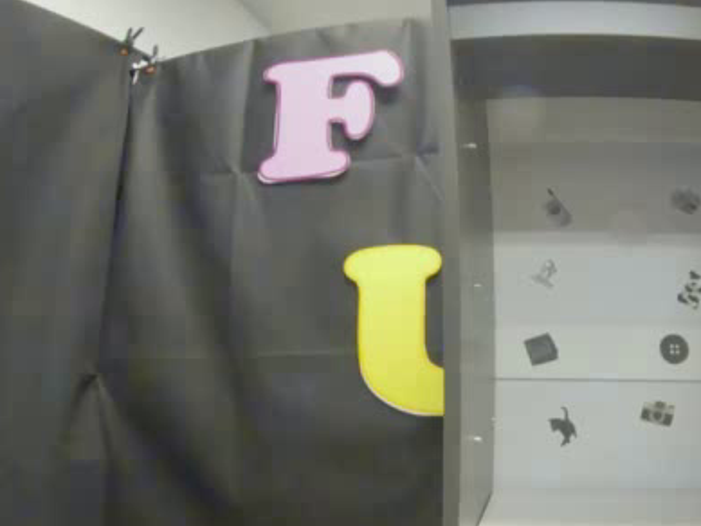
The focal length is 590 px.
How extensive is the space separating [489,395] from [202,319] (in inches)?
24.28

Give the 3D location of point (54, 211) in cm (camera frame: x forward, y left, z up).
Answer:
(105.4, 58.6, 14.8)

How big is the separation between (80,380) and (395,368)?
623mm

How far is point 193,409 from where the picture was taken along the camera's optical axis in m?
1.03

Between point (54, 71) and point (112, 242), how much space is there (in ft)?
1.53

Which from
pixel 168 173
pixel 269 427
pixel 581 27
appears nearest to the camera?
pixel 581 27

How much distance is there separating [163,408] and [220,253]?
1.181 ft

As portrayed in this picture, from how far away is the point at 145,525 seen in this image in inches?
39.28

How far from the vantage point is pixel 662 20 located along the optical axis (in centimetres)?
48.5

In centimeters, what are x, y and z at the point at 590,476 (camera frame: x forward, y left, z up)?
(66.1, -31.9, -30.7)

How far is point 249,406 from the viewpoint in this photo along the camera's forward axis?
995 mm

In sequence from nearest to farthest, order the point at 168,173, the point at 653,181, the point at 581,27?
the point at 581,27 → the point at 653,181 → the point at 168,173

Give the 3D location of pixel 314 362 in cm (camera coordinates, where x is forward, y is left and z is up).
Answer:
(98.0, 6.3, -19.5)

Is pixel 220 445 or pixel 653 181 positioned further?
pixel 220 445

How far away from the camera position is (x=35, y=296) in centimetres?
97.1

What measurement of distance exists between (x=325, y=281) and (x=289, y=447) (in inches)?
13.34

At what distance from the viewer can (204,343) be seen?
1.06m

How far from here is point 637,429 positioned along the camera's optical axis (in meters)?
0.65

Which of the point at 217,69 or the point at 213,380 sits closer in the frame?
the point at 213,380

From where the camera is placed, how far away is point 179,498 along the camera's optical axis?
39.44 inches

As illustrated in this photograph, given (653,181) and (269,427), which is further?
(269,427)

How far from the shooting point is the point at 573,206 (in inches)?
29.99

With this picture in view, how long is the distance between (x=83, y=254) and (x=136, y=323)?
202mm
